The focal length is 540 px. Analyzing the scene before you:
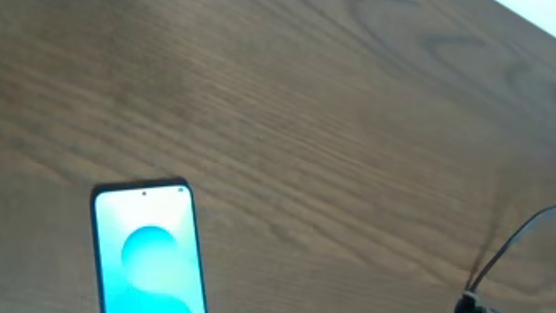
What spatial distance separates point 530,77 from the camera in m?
0.690

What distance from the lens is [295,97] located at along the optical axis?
0.478 meters

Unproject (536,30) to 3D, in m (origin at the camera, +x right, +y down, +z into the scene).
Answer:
(0.323, -0.159, 0.720)

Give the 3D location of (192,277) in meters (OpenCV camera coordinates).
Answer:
(-0.062, 0.086, 0.384)

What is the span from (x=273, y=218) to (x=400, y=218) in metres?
0.142

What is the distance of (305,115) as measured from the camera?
18.91 inches

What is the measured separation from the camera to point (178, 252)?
38.1cm

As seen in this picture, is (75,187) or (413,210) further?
(413,210)

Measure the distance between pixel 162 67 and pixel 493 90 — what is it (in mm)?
406

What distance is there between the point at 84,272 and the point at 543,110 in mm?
579

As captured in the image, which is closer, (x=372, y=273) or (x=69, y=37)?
(x=69, y=37)

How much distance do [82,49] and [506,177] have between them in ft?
1.556

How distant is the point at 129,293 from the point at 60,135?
0.117 meters

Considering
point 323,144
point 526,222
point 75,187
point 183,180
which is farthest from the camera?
point 526,222

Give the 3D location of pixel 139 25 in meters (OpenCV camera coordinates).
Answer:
(-0.107, -0.100, 0.404)

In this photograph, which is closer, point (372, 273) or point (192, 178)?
point (192, 178)

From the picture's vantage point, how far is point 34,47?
0.355 metres

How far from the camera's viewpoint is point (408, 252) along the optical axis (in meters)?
0.521

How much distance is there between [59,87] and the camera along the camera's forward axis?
0.360m

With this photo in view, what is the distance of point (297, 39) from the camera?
0.491 metres

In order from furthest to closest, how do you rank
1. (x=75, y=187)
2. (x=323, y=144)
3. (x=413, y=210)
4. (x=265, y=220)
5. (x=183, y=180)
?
1. (x=413, y=210)
2. (x=323, y=144)
3. (x=265, y=220)
4. (x=183, y=180)
5. (x=75, y=187)

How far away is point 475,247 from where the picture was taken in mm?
575

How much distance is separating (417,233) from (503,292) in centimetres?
13.1
